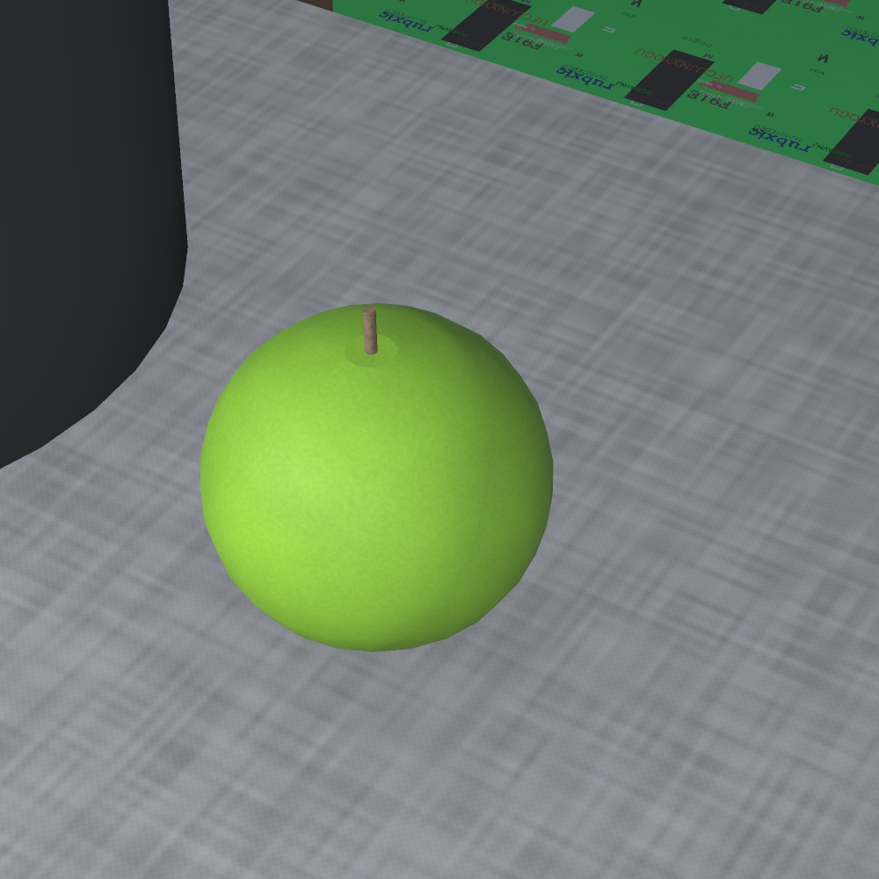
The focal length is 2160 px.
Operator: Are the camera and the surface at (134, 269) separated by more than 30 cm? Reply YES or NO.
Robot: YES
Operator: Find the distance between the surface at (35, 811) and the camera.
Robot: 41.9 cm
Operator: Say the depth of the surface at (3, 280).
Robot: 46.4 cm
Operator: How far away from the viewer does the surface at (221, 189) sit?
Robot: 57.6 cm
